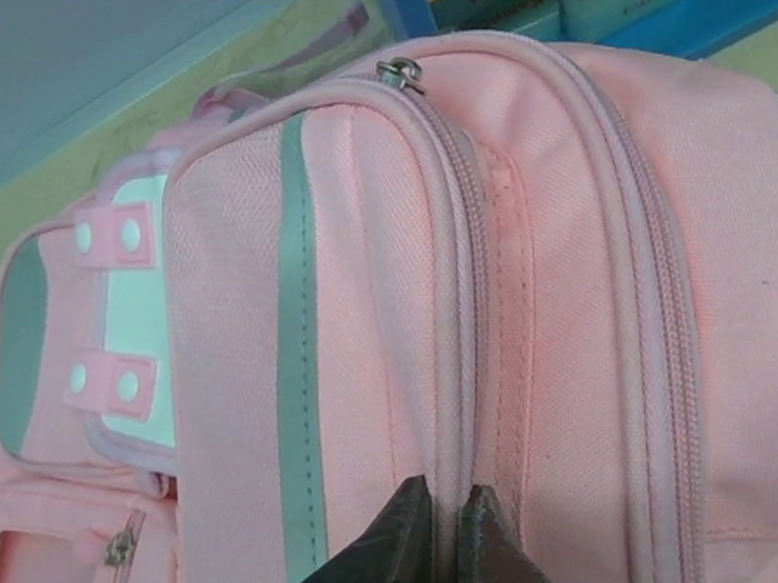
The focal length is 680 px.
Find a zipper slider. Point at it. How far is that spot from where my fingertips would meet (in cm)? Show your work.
Where the fingertips would meet: pixel (448, 498), depth ≈ 14.8 cm
Zipper slider: pixel (399, 72), depth ≈ 15.9 cm
Forward = object depth − fingertip depth = 15.9 − 14.8 = 1.1 cm
Right of the fingertips ≈ -1.2 cm
Down from the fingertips ≈ -9.8 cm
Distance = √(forward² + right² + down²) = √(1.1² + (-1.2)² + (-9.8)²) = 9.9 cm
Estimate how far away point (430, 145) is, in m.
0.141
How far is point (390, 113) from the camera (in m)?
0.145
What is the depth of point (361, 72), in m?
0.160
